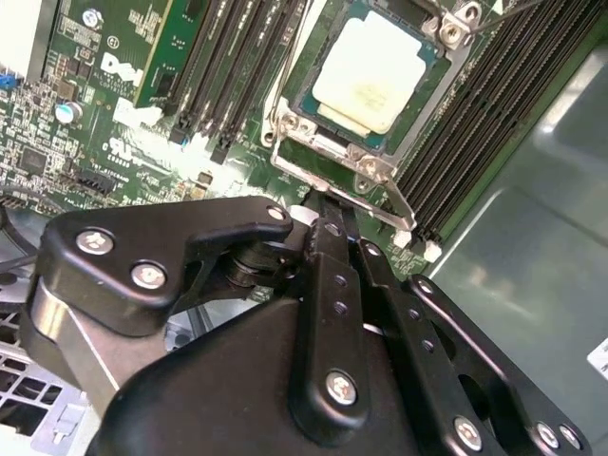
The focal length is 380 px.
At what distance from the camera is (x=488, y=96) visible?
186mm

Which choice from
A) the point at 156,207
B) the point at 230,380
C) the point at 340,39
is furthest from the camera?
the point at 340,39

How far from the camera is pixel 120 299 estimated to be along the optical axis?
0.063 meters

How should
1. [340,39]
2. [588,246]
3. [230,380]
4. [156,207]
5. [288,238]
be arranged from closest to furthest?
[230,380]
[156,207]
[288,238]
[588,246]
[340,39]

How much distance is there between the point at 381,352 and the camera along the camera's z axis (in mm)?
86

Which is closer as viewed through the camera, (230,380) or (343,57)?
(230,380)

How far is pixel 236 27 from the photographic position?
16.6 centimetres

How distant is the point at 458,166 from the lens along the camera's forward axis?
201 mm

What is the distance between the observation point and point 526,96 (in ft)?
0.614

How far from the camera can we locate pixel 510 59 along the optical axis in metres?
0.179

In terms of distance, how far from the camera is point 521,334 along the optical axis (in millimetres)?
155

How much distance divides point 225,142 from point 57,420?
159 millimetres

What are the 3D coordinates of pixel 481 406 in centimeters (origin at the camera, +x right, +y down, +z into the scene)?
(4.6, 4.6, 9.5)

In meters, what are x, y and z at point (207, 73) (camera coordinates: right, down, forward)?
(-0.044, -0.071, 0.174)

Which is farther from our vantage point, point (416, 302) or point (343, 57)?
point (343, 57)

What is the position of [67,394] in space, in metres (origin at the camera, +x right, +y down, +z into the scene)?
(-0.123, 0.088, 0.195)

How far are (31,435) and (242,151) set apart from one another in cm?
16.7

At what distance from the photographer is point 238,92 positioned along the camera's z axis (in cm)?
17.9

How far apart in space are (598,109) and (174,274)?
19.7 centimetres

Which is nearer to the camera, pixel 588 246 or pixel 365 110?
pixel 588 246

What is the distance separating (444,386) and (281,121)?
0.468 feet

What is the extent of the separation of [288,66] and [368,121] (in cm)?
4.5
